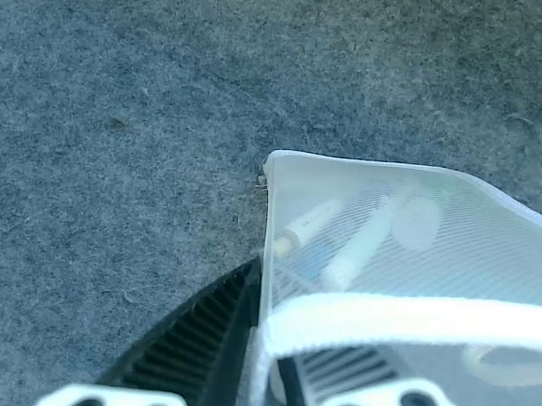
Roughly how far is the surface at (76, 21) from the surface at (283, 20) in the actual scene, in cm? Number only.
14
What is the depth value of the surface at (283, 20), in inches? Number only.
11
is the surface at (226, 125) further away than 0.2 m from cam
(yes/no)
yes
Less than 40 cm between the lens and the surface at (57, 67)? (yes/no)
yes
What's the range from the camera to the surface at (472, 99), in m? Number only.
0.28
